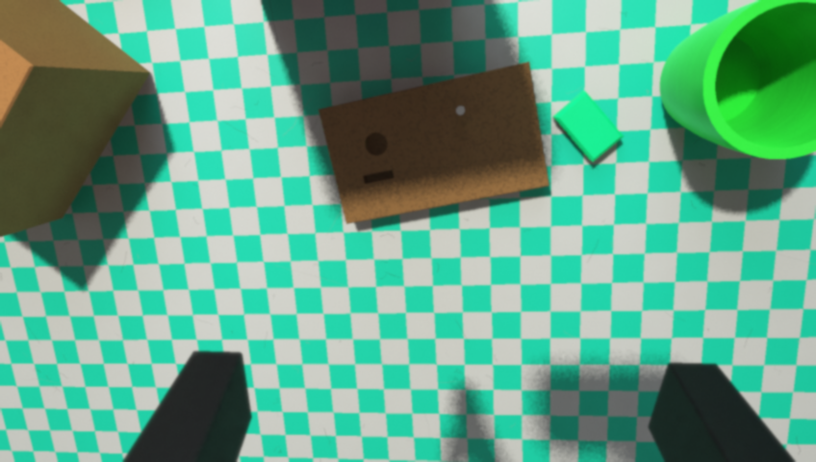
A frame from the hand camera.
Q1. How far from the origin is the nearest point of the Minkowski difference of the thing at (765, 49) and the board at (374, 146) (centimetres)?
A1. 6 cm

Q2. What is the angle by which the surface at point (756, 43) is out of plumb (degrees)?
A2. 8°

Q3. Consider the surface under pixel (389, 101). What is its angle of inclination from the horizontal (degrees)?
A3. 0°

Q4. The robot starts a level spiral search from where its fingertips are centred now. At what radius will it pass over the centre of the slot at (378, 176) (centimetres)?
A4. 5 cm

